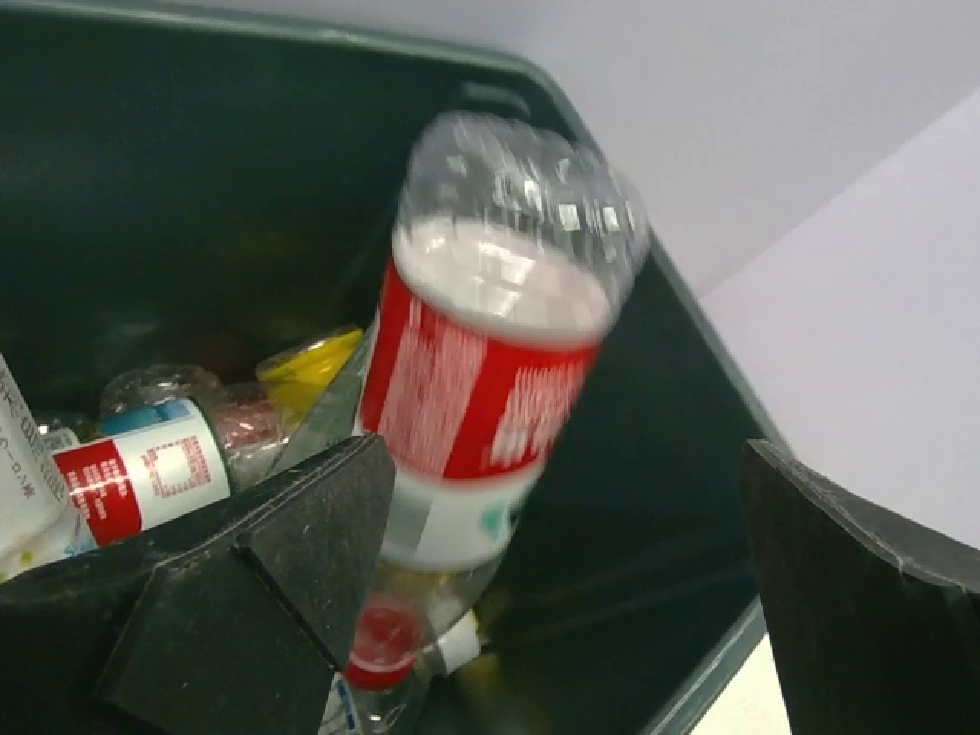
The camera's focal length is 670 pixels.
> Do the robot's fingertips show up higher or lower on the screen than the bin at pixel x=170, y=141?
lower
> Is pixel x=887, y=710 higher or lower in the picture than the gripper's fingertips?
lower
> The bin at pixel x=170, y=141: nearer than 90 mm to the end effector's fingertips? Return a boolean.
false
